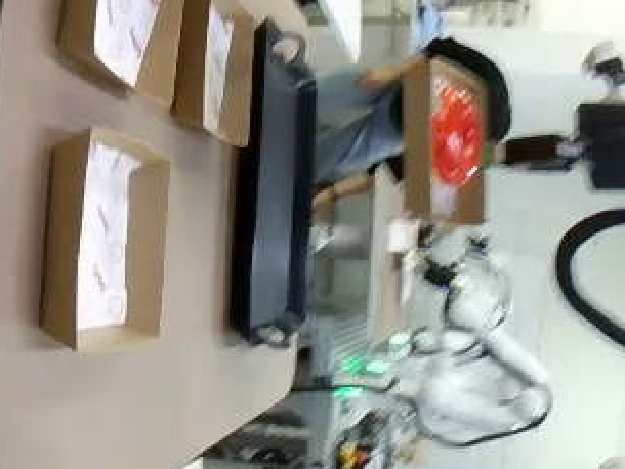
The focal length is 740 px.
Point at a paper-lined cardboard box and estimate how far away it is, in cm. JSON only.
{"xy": [111, 263], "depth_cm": 54.6}
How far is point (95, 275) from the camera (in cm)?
52.5
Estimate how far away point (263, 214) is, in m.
0.909
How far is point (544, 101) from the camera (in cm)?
439.5
